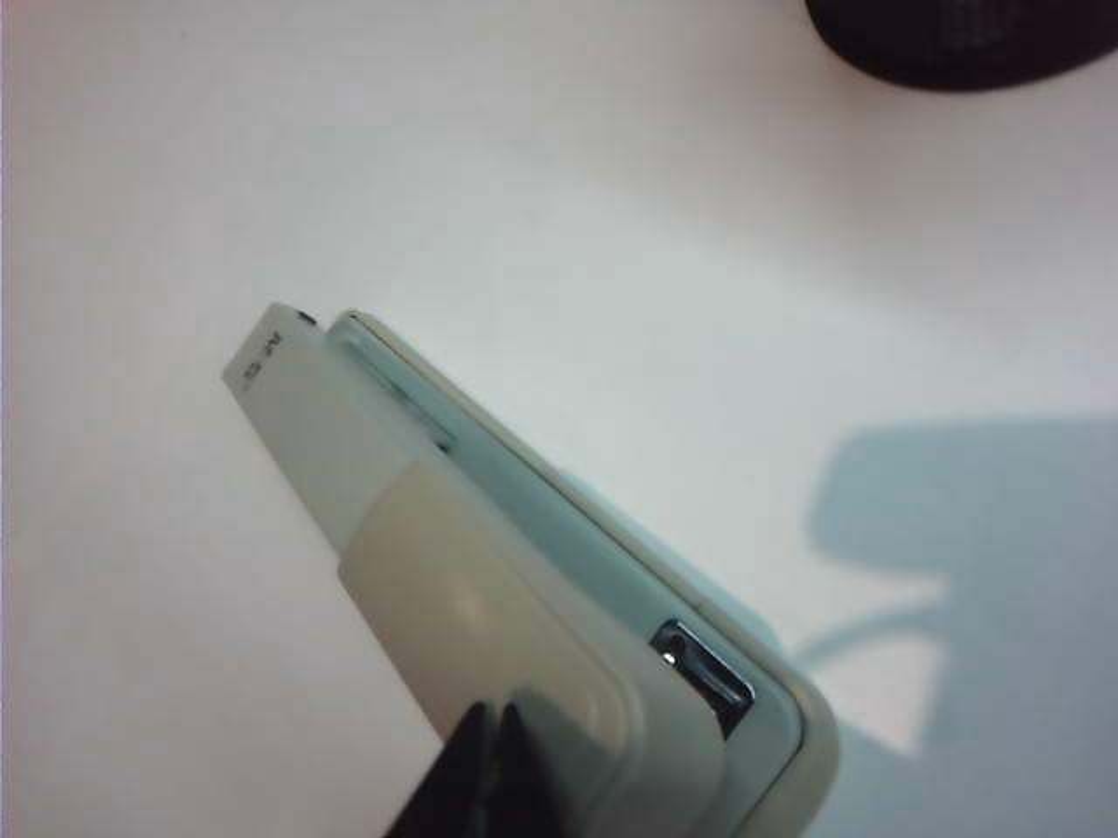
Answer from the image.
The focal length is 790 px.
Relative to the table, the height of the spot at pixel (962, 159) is 0in.
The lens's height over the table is 6in.
